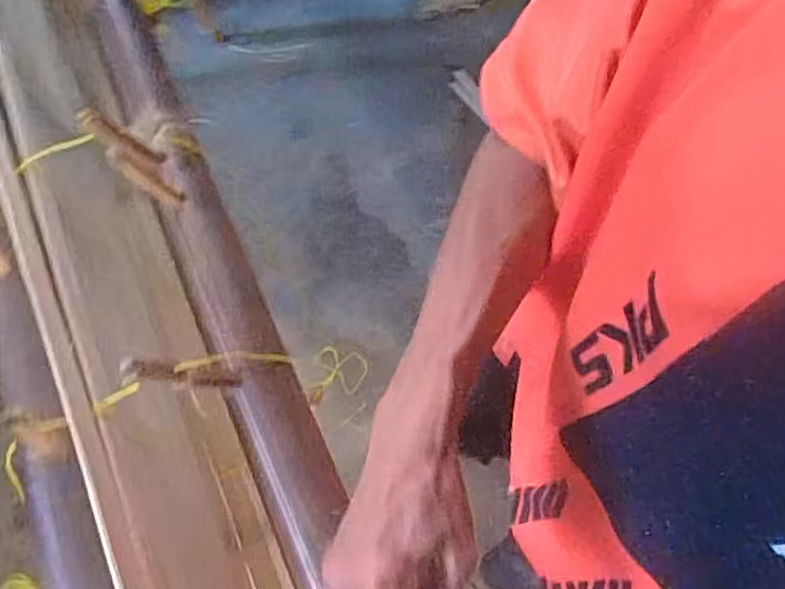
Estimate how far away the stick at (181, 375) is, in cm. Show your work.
Edges: (119, 367), (242, 379)
Real size ≈ 7.4 cm
Size in the image = √((242 − 119)² + (379 − 367)²) = 124 px
Focal length ≈ 660 px
Depth = focal length × real size / size in the image = 660 × 7.4 / 124 = 39.4 cm
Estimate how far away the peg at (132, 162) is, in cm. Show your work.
Edges: (78, 118), (185, 197)
Real size ≈ 9.6 cm
Size in the image = √((185 − 78)² + (197 − 118)²) = 133 px
Depth = focal length × real size / size in the image = 660 × 9.6 / 133 = 47.6 cm
